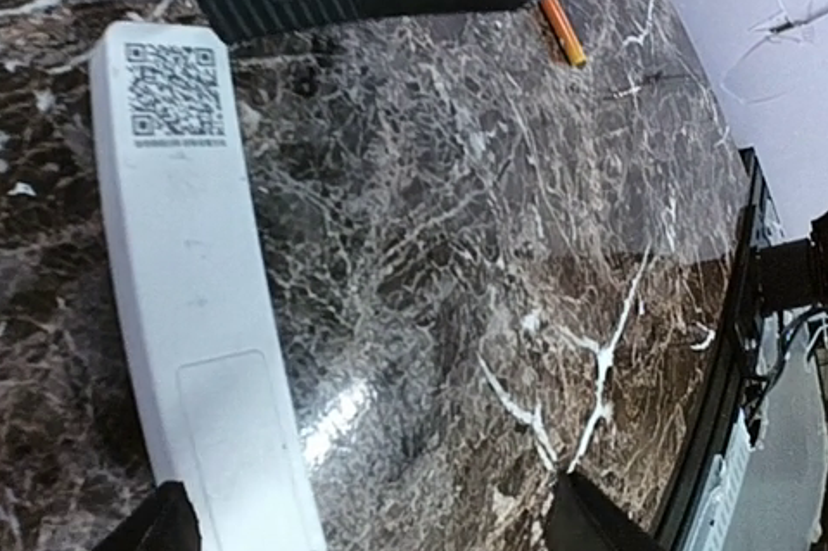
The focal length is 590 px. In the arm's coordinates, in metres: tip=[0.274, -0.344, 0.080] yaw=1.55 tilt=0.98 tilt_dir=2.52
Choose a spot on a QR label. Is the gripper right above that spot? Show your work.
QR label: pixel (173, 80)
Going straight down, the gripper lands at: (239, 476)
Gap right in the picture ≈ -0.024 m
Gap up in the picture ≈ 0.097 m
Picture right, in the arm's axes = (cos(yaw), sin(yaw)) = (cos(1.55), sin(1.55)) = (0.021, 1.000)
Picture up, in the arm's axes = (-sin(yaw), cos(yaw)) = (-1.000, 0.021)
Move = gap right · picture right + gap up · picture up = -0.024 · (0.021, 1.000) + 0.097 · (-1.000, 0.021) = (-0.098, -0.022) m
Goal = tip + move = (0.274, -0.344) + (-0.098, -0.022) = (0.176, -0.366) m
Length of the move = √((-0.098)² + (-0.022)²) = 0.100 m
Lined up (within 0.02 m)? 0.100 ≥ 0.02, so no
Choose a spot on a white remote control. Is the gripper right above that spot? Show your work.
White remote control: pixel (211, 391)
Going straight down, the gripper lands at: (239, 476)
Gap right in the picture ≈ -0.007 m
Gap up in the picture ≈ 0.021 m
Picture right, in the arm's axes = (cos(yaw), sin(yaw)) = (cos(1.55), sin(1.55)) = (0.021, 1.000)
Picture up, in the arm's axes = (-sin(yaw), cos(yaw)) = (-1.000, 0.021)
Move = gap right · picture right + gap up · picture up = -0.007 · (0.021, 1.000) + 0.021 · (-1.000, 0.021) = (-0.021, -0.007) m
Goal = tip + move = (0.274, -0.344) + (-0.021, -0.007) = (0.253, -0.351) m
Length of the move = √((-0.021)² + (-0.007)²) = 0.022 m
Lined up (within 0.02 m)? 0.022 ≥ 0.02, so no
